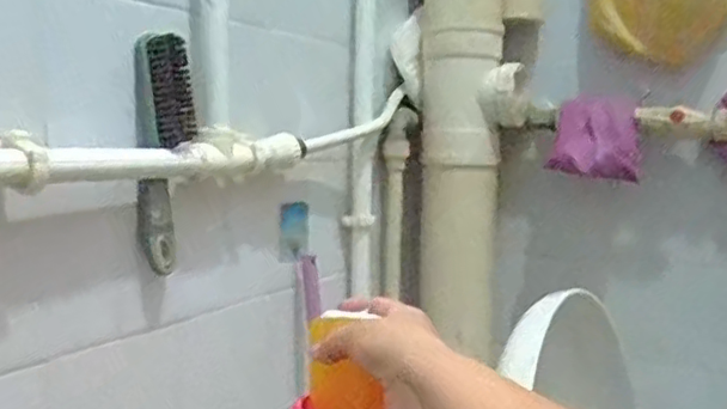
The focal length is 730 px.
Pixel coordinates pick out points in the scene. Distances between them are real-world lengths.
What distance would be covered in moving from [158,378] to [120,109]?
10.19 inches

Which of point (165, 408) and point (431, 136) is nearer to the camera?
point (165, 408)

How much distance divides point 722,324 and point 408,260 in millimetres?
484

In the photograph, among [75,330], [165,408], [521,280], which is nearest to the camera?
[75,330]

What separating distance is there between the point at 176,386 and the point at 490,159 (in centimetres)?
57.8

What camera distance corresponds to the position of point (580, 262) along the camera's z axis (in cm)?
113.1

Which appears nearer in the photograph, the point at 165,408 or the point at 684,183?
the point at 165,408

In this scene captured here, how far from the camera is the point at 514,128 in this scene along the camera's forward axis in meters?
1.09

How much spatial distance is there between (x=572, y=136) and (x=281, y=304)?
501 mm

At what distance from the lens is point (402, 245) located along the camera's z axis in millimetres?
1103

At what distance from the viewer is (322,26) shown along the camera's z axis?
3.325ft

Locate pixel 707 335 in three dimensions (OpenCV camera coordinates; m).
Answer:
(0.525, 0.200, 1.114)

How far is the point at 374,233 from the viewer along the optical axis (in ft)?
3.41

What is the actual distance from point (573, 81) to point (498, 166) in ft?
0.69

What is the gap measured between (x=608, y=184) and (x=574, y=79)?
21.0 cm

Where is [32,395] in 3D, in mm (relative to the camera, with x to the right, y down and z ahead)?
(-267, 154, 589)

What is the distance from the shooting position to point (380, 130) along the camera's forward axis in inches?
41.23

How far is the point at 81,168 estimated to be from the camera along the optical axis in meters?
0.56

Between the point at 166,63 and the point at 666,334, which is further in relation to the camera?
the point at 666,334

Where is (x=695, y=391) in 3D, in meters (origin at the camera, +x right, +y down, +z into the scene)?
(0.518, 0.292, 1.140)

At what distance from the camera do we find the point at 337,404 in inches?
19.35

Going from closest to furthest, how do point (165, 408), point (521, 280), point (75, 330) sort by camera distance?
point (75, 330), point (165, 408), point (521, 280)

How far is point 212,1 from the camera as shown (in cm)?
70.9
